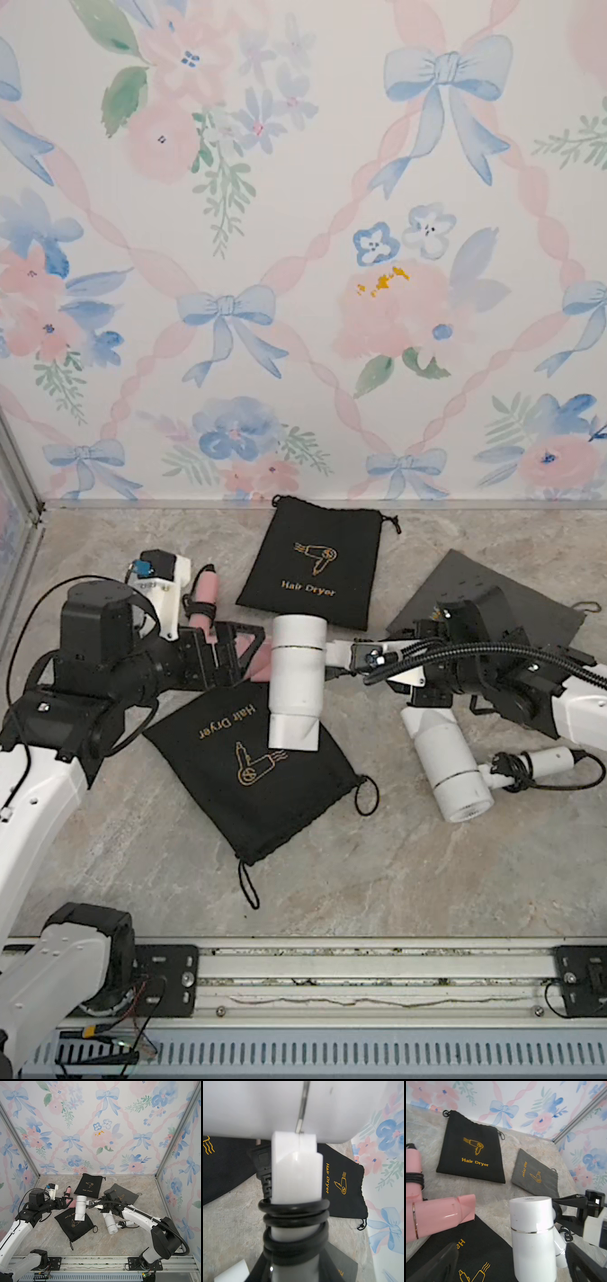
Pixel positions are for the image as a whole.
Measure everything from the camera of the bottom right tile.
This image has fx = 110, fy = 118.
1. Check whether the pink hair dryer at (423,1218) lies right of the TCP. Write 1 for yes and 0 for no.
0
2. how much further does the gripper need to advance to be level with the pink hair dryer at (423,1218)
9.3 cm
